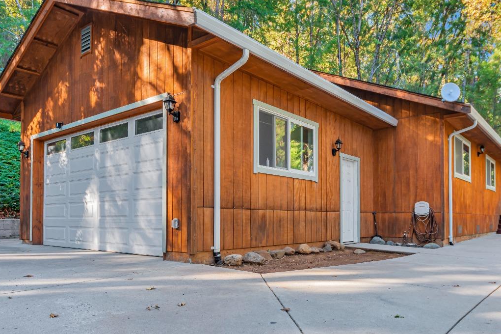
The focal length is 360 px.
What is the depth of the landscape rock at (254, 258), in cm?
502.0
